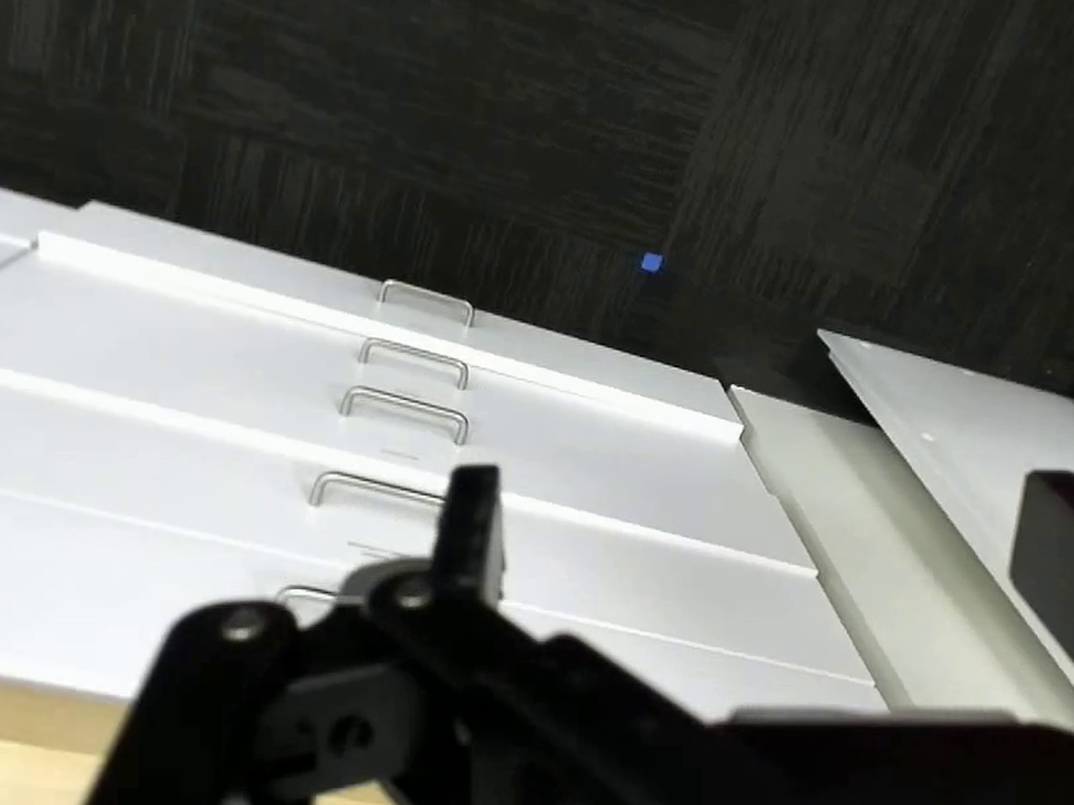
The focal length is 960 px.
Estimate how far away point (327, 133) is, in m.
1.195
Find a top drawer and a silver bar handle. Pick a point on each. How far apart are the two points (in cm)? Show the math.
Top drawer: at (127, 246), depth: about 100.3 cm
Silver bar handle: at (365, 392), depth: about 85.9 cm
Offset in the image plane: about 32.1 cm
Depth offset = 100.3 - 85.9 = 14.4 cm
Straight-line distance = sqrt(offset in the image plane^2 + depth offset^2) = sqrt(32.1^2 + 14.4^2) = 35.2 cm
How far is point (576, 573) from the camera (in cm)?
72.7
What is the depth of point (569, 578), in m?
0.716
